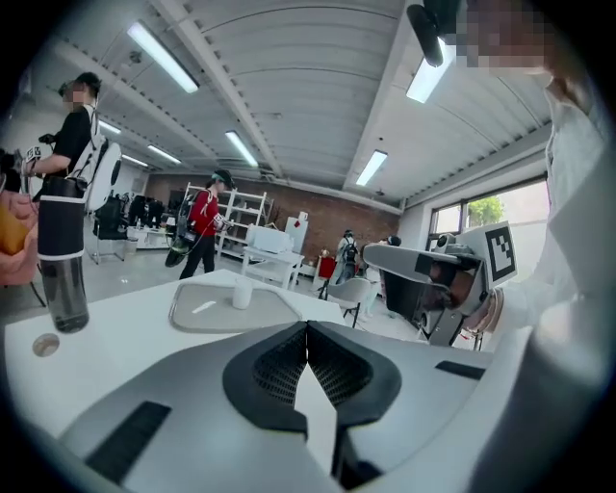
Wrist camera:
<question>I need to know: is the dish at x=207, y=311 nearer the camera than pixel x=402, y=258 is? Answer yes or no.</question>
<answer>no</answer>
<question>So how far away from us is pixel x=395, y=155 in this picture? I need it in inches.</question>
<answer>Around 84.4 inches.</answer>
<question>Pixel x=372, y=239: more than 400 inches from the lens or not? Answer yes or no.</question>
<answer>no</answer>
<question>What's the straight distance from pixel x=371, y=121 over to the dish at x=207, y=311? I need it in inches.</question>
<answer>approx 93.4 inches</answer>
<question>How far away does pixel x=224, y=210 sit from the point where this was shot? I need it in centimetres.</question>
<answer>I'd say 416.1 centimetres.</answer>
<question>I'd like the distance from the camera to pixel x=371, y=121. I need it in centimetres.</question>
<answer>142.4 centimetres or so.</answer>
